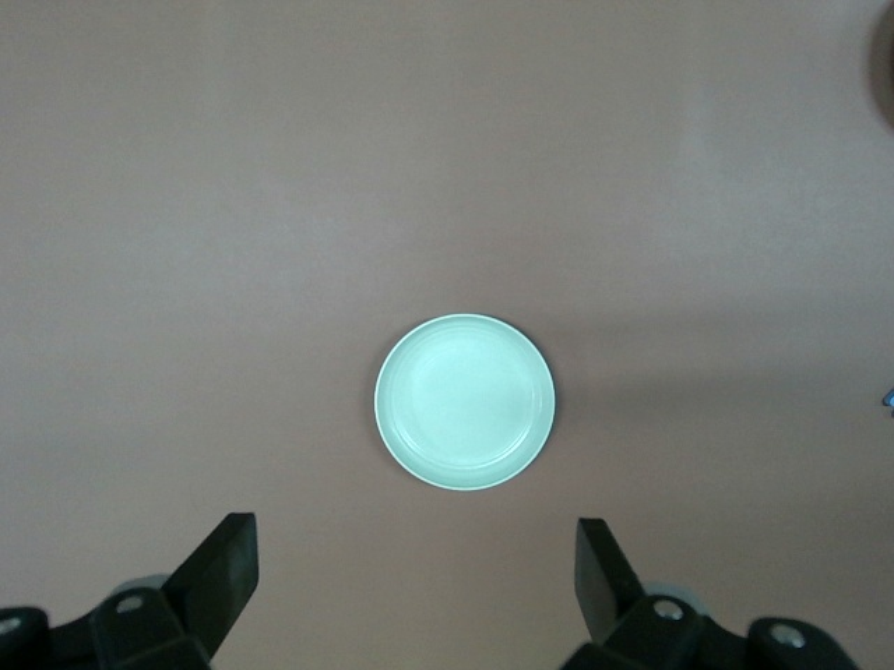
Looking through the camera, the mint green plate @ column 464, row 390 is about 61.3cm away.
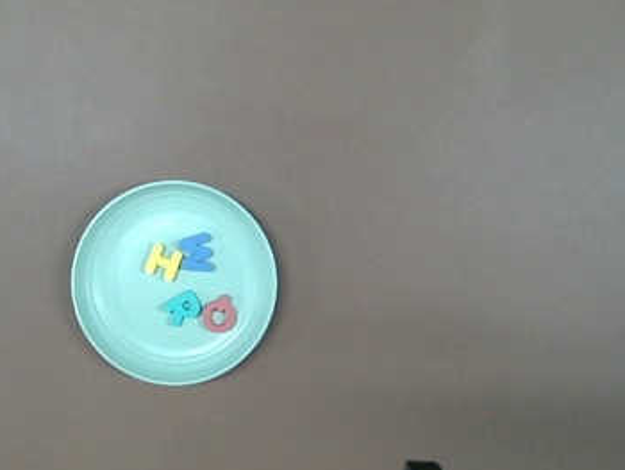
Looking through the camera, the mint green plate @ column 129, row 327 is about 68.6cm away.
